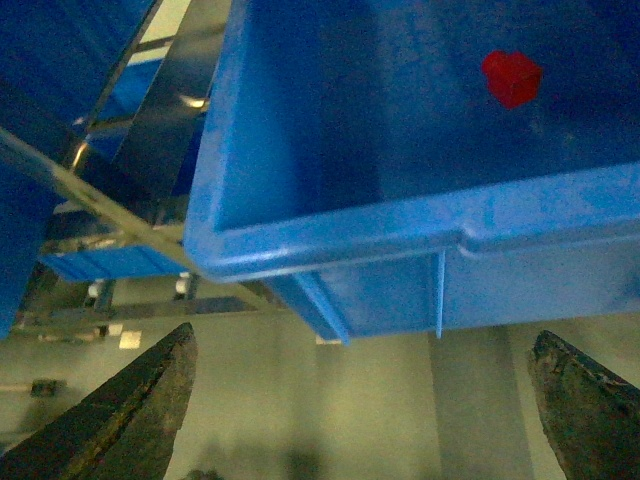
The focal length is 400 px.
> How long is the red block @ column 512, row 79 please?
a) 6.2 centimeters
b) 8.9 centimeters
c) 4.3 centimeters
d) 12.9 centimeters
a
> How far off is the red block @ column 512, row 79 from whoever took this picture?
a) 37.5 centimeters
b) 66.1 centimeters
a
